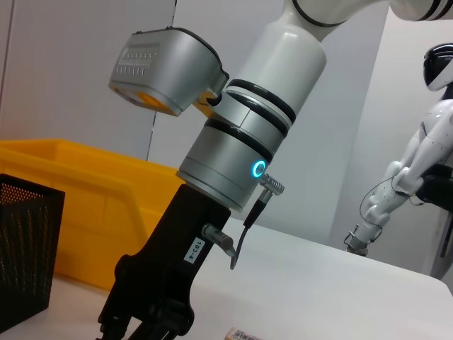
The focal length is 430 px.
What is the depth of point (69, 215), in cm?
44.7
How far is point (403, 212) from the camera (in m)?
2.46
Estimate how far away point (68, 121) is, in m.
0.64
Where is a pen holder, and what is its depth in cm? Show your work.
Location: (25, 263)
Opposite edges: (32, 183), (32, 316)
Apparent size = 316 - 183 = 133 px
True size ≈ 11.7 cm
Depth = focal length × true size / apparent size = 430 × 11.7 / 133 = 37.8 cm
